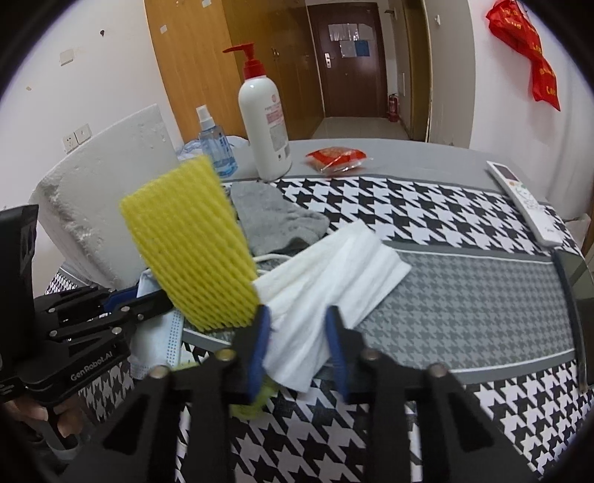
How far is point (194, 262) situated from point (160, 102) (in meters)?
1.650

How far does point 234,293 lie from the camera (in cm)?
13.1

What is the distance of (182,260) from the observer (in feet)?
0.393

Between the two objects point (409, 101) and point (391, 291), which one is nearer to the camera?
point (391, 291)

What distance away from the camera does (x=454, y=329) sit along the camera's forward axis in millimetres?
127

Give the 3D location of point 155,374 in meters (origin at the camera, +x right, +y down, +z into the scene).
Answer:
(-0.051, 0.044, 0.062)

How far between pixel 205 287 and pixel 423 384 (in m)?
0.124

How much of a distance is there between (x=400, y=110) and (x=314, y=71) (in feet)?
4.491

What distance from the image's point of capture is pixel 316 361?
0.118 m

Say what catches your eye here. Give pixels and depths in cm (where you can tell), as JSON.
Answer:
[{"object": "houndstooth table", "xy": [464, 297], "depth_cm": 14.1}, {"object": "white pump bottle", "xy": [266, 123], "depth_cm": 25.0}, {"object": "white folded tissue", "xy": [334, 275], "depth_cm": 13.7}, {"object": "red snack packet", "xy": [336, 158], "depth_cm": 27.6}, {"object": "blue spray bottle", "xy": [215, 145], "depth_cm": 31.9}, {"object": "white remote", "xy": [524, 201]}]

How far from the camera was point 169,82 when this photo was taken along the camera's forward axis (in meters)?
1.036

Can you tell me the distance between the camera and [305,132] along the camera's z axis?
2324 mm

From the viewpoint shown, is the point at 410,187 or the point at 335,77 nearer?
the point at 410,187

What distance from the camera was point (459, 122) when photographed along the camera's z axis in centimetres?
90.6

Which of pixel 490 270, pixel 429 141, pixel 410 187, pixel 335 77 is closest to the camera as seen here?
pixel 490 270

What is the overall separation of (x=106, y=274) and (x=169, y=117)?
1579 millimetres

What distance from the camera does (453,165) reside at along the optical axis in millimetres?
282

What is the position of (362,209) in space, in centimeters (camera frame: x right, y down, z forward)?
(7.0, -4.7, 23.3)
